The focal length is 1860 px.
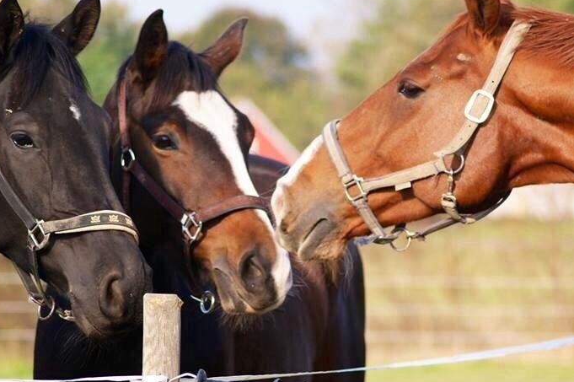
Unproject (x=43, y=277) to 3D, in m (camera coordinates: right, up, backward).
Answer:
(-0.85, -0.30, -6.49)

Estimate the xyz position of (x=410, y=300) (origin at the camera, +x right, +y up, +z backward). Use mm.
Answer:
(1902, -1694, -28744)

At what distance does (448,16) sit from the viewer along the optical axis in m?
70.9

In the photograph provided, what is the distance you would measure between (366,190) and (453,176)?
0.35 metres

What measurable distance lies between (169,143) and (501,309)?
2070cm

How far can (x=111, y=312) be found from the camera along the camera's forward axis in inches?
241

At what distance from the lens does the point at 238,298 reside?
706 cm

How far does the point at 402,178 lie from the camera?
20.9 feet

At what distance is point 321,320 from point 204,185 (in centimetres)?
297

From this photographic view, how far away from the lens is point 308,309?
32.3 feet

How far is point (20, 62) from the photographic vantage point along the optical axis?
6.51 meters

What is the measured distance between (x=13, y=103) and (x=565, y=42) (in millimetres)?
1890

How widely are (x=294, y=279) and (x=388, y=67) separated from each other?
2348 inches

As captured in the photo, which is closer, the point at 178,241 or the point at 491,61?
the point at 491,61

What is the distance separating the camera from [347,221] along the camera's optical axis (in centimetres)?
662

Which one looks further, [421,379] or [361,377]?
[421,379]

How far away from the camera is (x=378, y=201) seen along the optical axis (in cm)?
654

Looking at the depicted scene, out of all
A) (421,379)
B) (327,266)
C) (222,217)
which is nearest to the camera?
(222,217)

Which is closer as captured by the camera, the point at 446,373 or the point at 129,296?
the point at 129,296

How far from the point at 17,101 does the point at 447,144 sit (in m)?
1.49

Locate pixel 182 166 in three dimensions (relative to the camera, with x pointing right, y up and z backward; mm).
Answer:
(-426, 100, -7573)

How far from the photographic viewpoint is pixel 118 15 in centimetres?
7418

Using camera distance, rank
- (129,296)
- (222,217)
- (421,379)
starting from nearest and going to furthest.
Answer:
1. (129,296)
2. (222,217)
3. (421,379)
